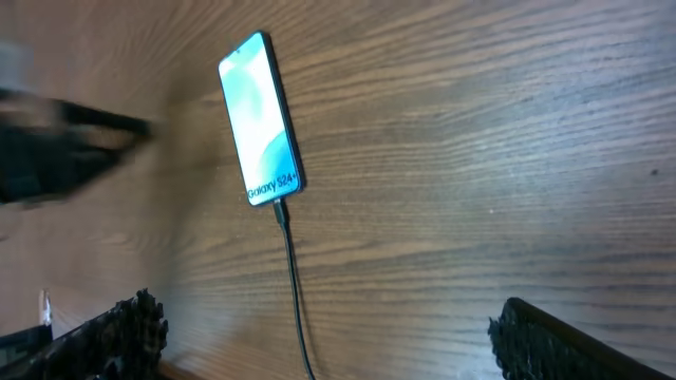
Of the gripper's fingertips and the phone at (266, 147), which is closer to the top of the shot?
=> The phone at (266, 147) is closer to the top edge than the gripper's fingertips.
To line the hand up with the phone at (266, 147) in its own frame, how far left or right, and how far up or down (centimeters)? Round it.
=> You'd move 7 centimeters to the left and 3 centimeters down.
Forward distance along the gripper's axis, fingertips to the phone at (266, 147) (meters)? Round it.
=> Around 0.24 meters to go.
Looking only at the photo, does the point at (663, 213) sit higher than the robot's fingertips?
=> Yes.
